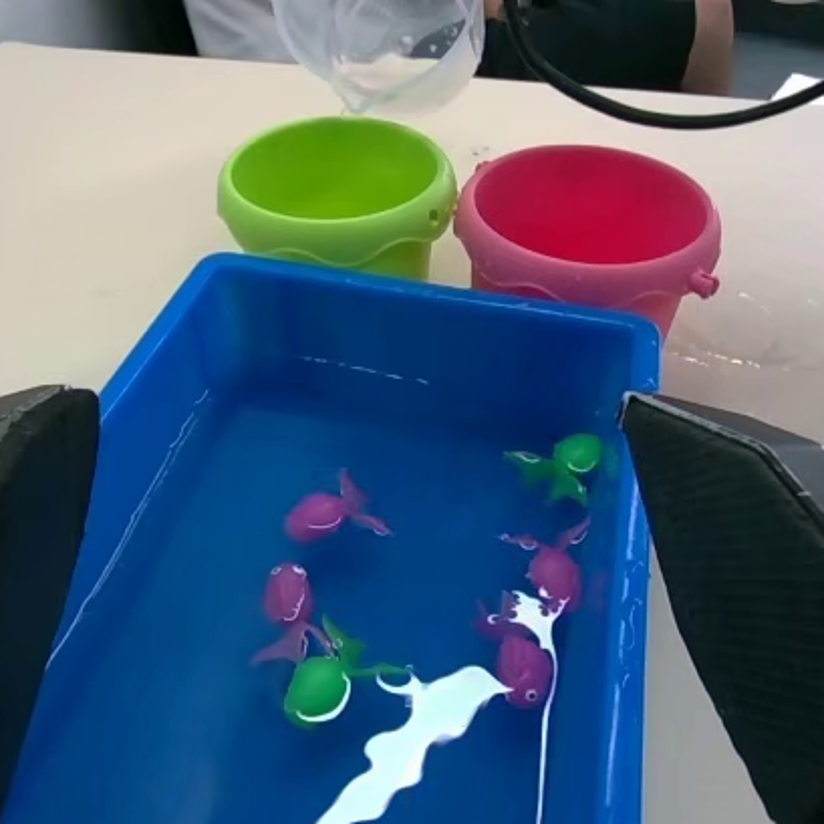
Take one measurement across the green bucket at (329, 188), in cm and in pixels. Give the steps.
Physical size: about 11.7 cm
Edges: (221, 172), (454, 207)
Apparent size = sqrt((454 - 221)^2 + (207 - 172)^2) = 236 px
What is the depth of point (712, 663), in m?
0.08
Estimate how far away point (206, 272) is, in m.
0.36
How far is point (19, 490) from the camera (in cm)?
7.0
